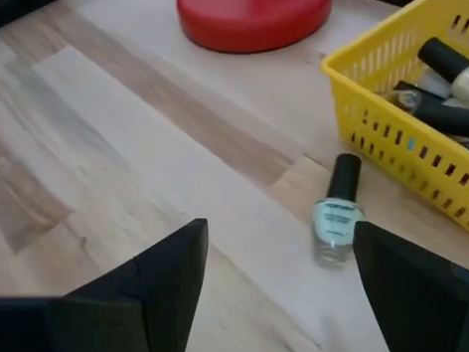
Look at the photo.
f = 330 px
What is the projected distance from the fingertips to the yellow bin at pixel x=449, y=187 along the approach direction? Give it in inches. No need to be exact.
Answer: approximately 2 inches
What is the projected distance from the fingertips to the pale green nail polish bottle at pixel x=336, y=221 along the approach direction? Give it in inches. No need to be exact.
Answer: approximately 2 inches
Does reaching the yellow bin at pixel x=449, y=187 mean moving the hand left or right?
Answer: right
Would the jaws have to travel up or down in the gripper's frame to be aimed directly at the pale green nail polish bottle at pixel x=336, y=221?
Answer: down
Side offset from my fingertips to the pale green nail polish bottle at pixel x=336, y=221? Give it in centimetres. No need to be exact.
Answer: 3 centimetres right
